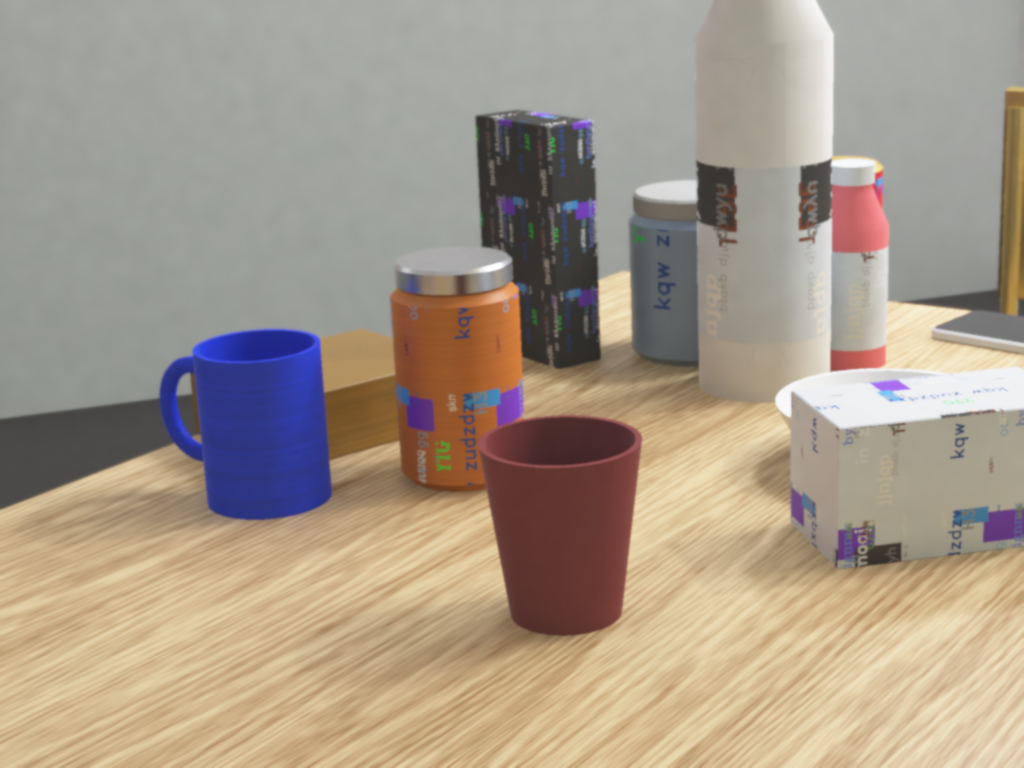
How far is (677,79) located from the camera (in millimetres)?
4498

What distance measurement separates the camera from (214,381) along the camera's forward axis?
37.30 inches

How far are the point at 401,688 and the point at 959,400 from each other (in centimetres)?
32.4

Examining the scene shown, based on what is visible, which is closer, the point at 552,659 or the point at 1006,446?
the point at 552,659

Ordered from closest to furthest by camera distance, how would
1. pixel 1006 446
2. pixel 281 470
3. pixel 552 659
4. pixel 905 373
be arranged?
pixel 552 659 < pixel 1006 446 < pixel 281 470 < pixel 905 373

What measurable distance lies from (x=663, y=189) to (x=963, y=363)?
0.795 ft

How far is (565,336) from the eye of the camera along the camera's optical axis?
122.2cm

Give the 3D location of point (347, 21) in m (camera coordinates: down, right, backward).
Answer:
(-0.882, -0.400, -4.191)

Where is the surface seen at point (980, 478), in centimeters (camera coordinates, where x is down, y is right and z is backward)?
(4.7, 23.5, -86.3)

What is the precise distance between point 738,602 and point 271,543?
0.260m

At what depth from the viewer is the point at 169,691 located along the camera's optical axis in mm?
764

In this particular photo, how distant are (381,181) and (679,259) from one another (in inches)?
125.55

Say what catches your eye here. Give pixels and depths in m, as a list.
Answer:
- bottle (857, 269): 1.168 m
- box (909, 467): 0.853 m

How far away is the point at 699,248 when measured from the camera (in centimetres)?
113.9

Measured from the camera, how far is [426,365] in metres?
0.970

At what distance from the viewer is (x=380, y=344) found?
1143mm

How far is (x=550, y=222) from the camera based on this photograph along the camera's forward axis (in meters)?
1.198

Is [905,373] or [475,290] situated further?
[905,373]
